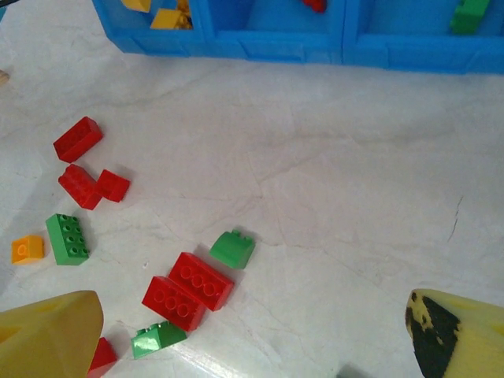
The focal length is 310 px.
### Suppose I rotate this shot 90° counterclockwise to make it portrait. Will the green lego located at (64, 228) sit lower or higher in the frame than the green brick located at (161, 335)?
Lower.

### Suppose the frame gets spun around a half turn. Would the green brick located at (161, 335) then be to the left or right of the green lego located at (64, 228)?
Left.

